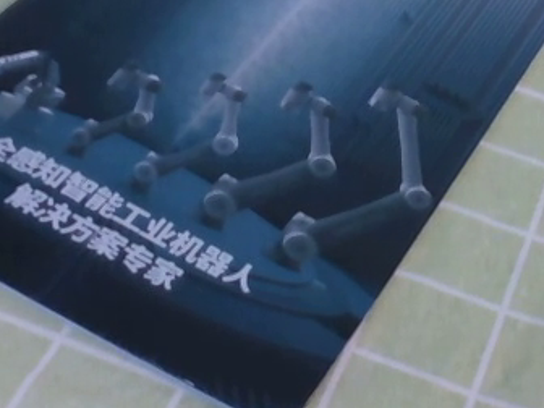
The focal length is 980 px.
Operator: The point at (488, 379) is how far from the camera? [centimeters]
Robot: Maybe 34.9cm.
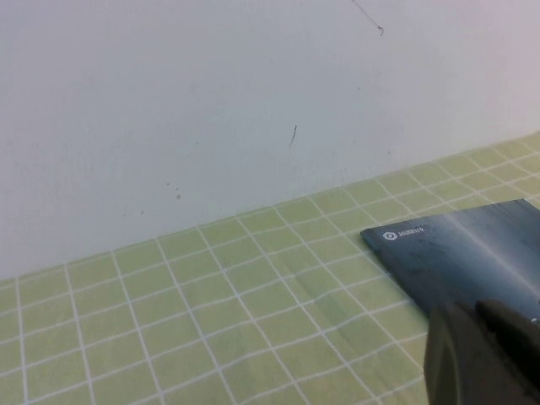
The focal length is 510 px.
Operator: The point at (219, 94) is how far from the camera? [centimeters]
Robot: Maybe 57.9cm.
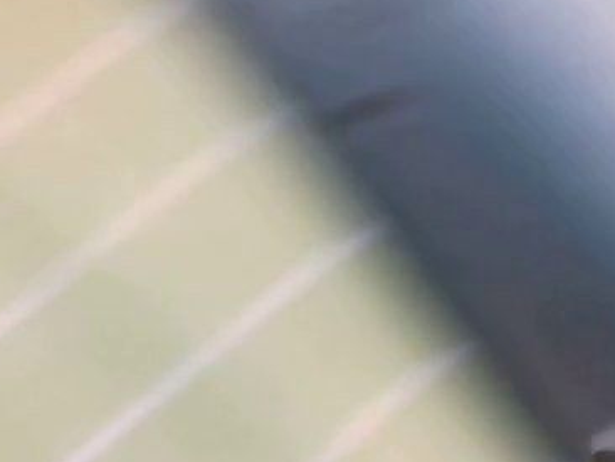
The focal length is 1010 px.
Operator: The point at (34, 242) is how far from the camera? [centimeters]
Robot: Maybe 31.4cm.
